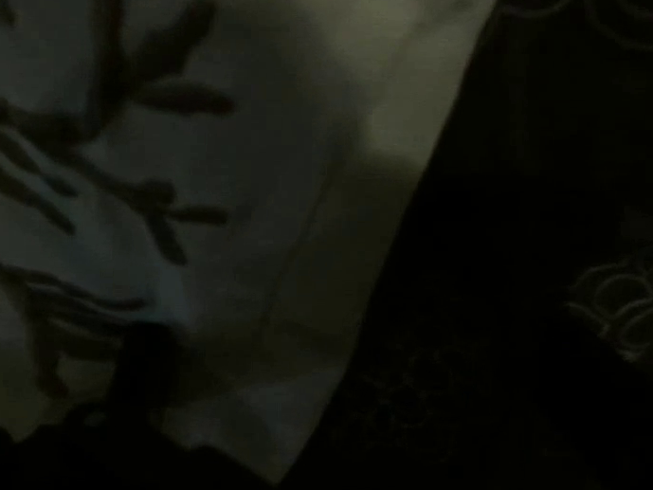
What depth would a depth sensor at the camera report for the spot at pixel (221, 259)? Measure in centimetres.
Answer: 14.2cm
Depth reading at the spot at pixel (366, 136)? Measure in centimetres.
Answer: 13.3cm
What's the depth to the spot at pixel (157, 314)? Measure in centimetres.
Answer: 14.9cm
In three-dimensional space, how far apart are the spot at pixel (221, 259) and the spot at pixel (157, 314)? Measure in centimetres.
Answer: 2.0cm
